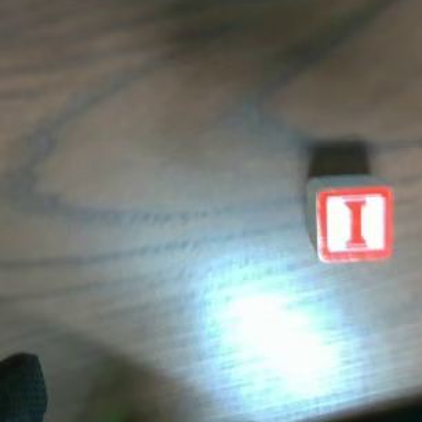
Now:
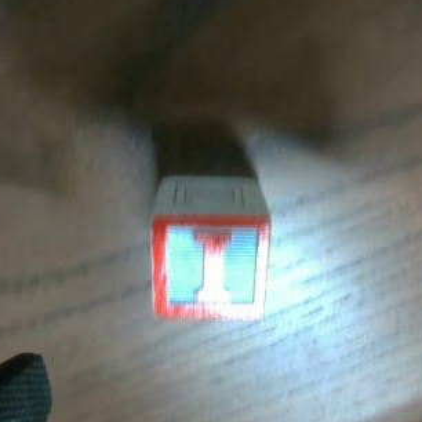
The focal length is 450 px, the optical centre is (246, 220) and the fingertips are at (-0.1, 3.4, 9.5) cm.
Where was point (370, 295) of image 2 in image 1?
[395, 269]
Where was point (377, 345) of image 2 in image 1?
[396, 312]
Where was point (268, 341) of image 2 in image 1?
[319, 293]
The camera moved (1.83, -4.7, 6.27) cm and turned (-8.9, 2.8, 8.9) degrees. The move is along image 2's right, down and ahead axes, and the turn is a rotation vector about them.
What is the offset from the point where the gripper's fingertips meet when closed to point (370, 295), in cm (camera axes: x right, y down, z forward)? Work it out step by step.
Match in image 1: (395, 269)
Lens distortion: small
Corrected for the turn = (395, 269) rotated by (8.9, -2.8, -8.9) degrees = (371, 177)
Disparity in y = 177 - 295 = -118 px
Pixels from centre = 177 - 220 = -43 px
Depth = (focal length * move down - pixels from centre * move ahead) / disparity = (450 * (-4.7) - (-43) * 6.27) / (-118) = (-2115 - (-269.61)) / (-118) = -1845.39 / (-118) = 15.6 cm
Right of the camera = (x - centre x) * depth / focal length = (370 - 246) * 15.6 / 450 = 4.3 cm
Down from the camera = (y - centre y) * depth / focal length = (295 - 220) * 15.6 / 450 = 2.6 cm
Offset = (right, down, depth) - fingertips = (4.3, 2.6, 15.6) - (-0.1, 3.4, 9.5) = (4.4, -0.8, 6.1) cm
Between the fingers? no
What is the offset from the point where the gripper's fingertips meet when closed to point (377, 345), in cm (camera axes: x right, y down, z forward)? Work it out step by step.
Match in image 1: (396, 312)
Lens distortion: small
Corrected for the turn = (396, 312) rotated by (8.9, -2.8, -8.9) degrees = (377, 219)
Disparity in y = 219 - 345 = -126 px
Pixels from centre = 219 - 220 = -1 px
Depth = (focal length * move down - pixels from centre * move ahead) / disparity = (450 * (-4.7) - (-1) * 6.27) / (-126) = (-2115 - (-6.27)) / (-126) = -2108.73 / (-126) = 16.7 cm
Right of the camera = (x - centre x) * depth / focal length = (377 - 246) * 16.7 / 450 = 4.9 cm
Down from the camera = (y - centre y) * depth / focal length = (345 - 220) * 16.7 / 450 = 4.6 cm
Offset = (right, down, depth) - fingertips = (4.9, 4.6, 16.7) - (-0.1, 3.4, 9.5) = (5.0, 1.2, 7.2) cm
Between the fingers? no
